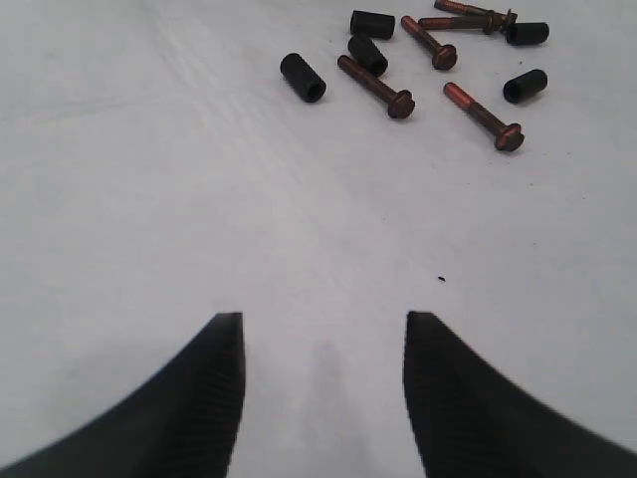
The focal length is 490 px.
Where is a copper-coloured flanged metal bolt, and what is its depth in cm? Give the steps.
Location: (490, 22)
Edge pixels: (425, 29), (501, 21)
Span in the image = √((501 - 425)² + (29 - 21)²) = 76 px
Physical span ≈ 6.7 cm
Distance = focal length × physical span / span in the image = 490 × 6.7 / 76 = 43.2 cm
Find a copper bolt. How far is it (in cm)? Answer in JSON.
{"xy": [445, 57], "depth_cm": 36.9}
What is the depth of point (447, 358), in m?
0.092
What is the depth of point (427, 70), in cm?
37.4
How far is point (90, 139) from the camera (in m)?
0.266
